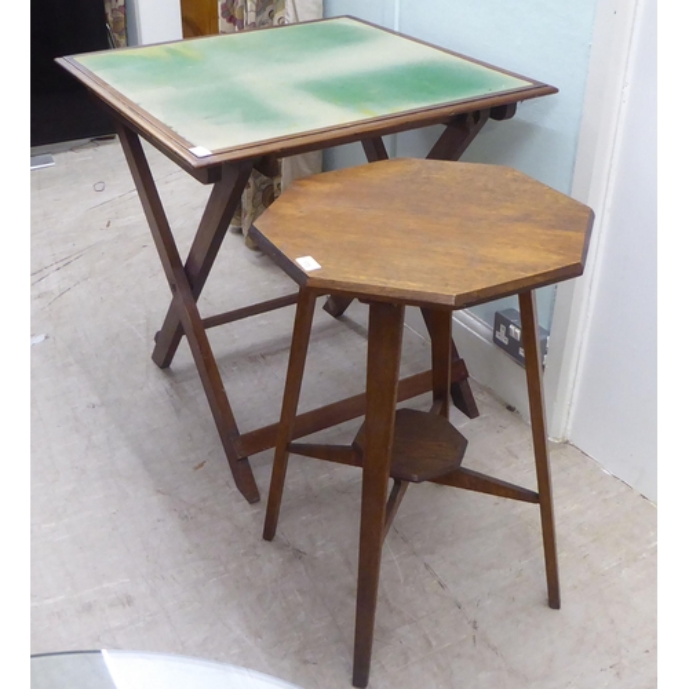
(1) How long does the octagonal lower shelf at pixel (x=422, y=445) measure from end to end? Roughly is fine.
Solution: 0.2 meters
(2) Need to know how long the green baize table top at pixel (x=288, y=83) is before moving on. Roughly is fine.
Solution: 0.8 meters
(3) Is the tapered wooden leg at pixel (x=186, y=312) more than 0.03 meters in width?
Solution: yes
